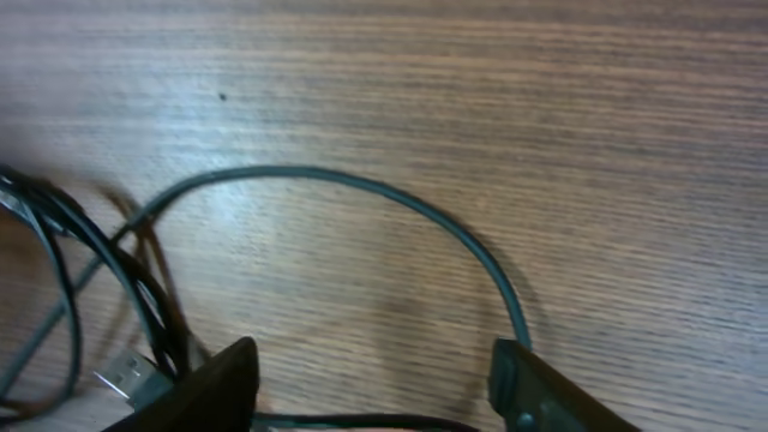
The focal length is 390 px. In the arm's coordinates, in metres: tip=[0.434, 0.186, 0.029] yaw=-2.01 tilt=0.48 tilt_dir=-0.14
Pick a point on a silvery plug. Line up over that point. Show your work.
Silvery plug: pixel (127, 378)
Spot straight below the gripper: (397, 319)
Gap right in the picture ~ -0.096 m
Gap up in the picture ~ -0.023 m
Picture right, in the arm's axes = (cos(yaw), sin(yaw)) = (cos(-2.01), sin(-2.01)) = (-0.425, -0.905)
Picture up, in the arm's axes = (-sin(yaw), cos(yaw)) = (0.905, -0.425)
Move = gap right * picture right + gap up * picture up = -0.096 * (-0.425, -0.905) + (-0.023) * (0.905, -0.425) = (0.020, 0.097) m
New position = tip + move = (0.434, 0.186) + (0.020, 0.097) = (0.454, 0.283) m
Length of the move = sqrt(0.020**2 + 0.097**2) = 0.099 m
Already lined up (within 0.02 m)? 0.099 >= 0.02, so no
